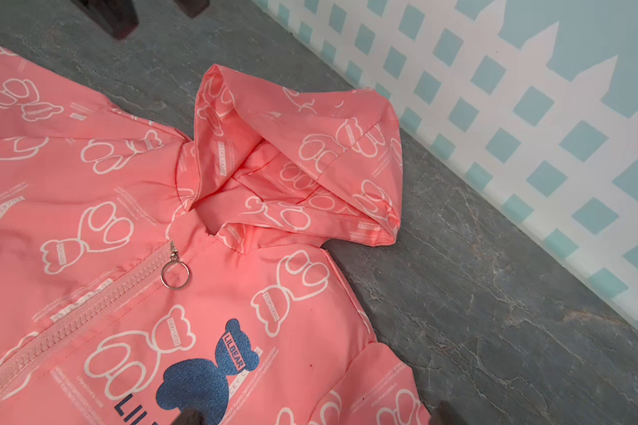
Find the hood near column 290, row 162 in the image. Is the navy LILBEAR logo near column 193, row 387 to the right or left of it?
left
in the photo, does the navy LILBEAR logo near column 193, row 387 have to go down or up to get to the hood near column 290, row 162?
up
Considering the gripper fingers open to 110 millimetres, is the hood near column 290, row 162 narrow enough to fit between them? (yes/no)
no
The navy LILBEAR logo near column 193, row 387 stays put; to reach it, must the hood near column 290, row 162 move farther from the camera or closer to it?
closer
